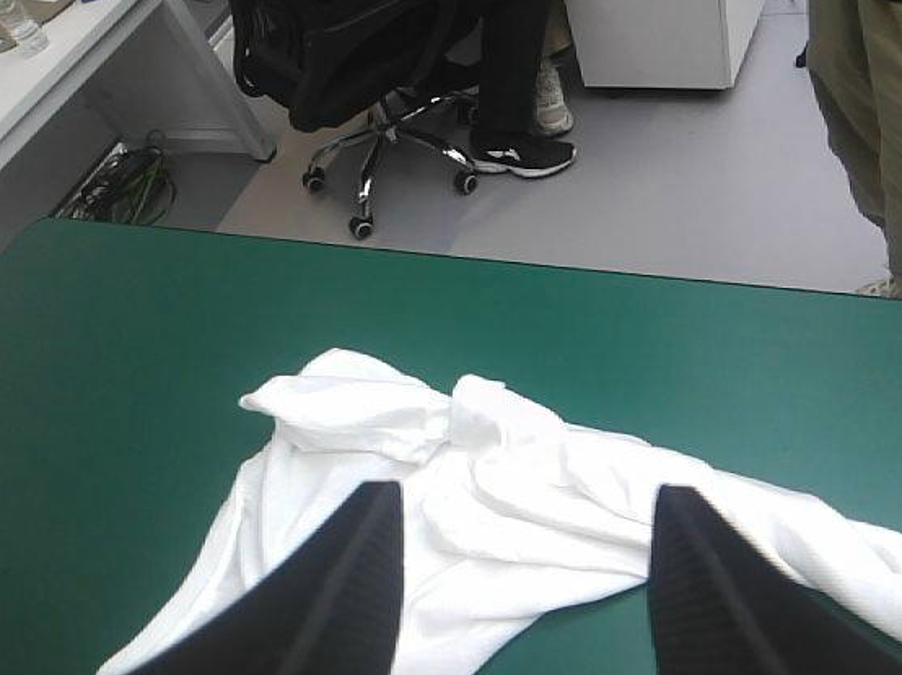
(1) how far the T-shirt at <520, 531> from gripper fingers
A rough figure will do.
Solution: The T-shirt at <520, 531> is 43 centimeters away.
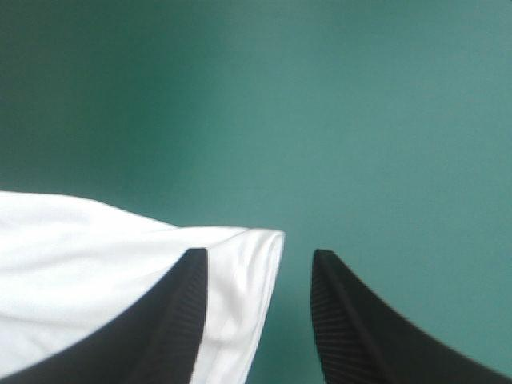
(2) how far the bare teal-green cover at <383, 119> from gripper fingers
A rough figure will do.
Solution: The bare teal-green cover at <383, 119> is 20 centimeters away.
